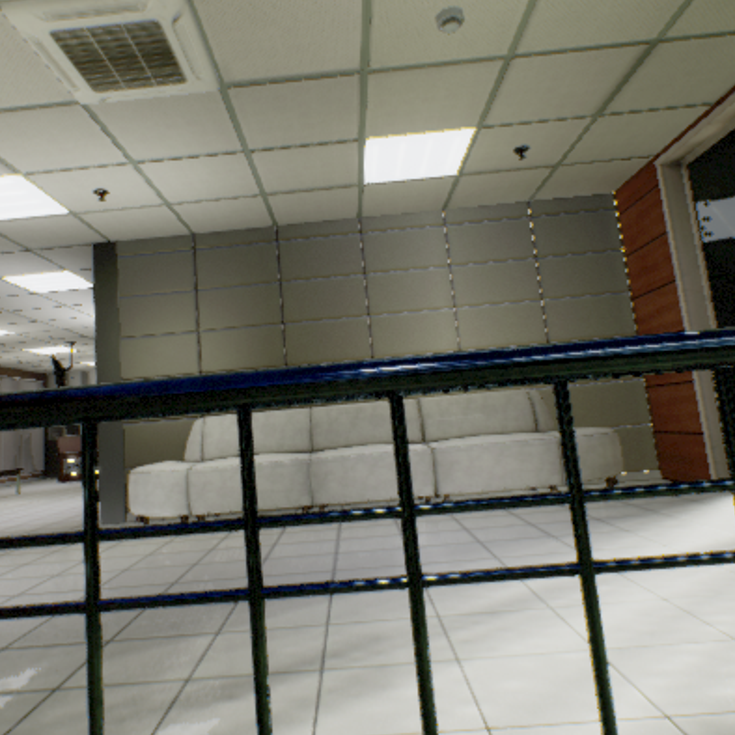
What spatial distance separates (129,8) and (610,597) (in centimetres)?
387

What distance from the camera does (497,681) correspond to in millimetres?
2084

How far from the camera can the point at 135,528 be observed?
0.92 m

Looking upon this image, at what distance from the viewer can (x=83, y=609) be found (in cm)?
91

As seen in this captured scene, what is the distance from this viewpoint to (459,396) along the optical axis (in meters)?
6.78

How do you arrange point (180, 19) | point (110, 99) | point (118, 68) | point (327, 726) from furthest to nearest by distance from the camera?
1. point (110, 99)
2. point (118, 68)
3. point (180, 19)
4. point (327, 726)

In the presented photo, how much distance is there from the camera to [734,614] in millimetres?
2574

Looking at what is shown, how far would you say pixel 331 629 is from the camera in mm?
2694

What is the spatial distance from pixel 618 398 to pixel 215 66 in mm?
5450

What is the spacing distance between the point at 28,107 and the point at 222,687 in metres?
3.98

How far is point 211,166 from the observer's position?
5236 mm

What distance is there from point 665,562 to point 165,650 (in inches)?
89.9

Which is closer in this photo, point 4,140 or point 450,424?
point 4,140

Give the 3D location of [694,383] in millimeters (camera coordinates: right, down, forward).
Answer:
(3092, 129, 5957)

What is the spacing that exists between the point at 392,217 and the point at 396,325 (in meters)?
1.30

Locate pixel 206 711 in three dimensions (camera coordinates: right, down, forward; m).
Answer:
(-0.54, 1.12, 1.98)

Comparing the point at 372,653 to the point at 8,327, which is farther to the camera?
the point at 8,327

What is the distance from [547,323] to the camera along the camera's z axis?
22.9 ft

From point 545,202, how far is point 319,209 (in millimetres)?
2685

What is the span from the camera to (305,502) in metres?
5.89

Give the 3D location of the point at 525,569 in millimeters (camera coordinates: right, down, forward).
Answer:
(232, 300, 933)

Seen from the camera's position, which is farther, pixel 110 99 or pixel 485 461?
pixel 485 461

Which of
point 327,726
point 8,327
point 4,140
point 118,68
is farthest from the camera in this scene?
point 8,327
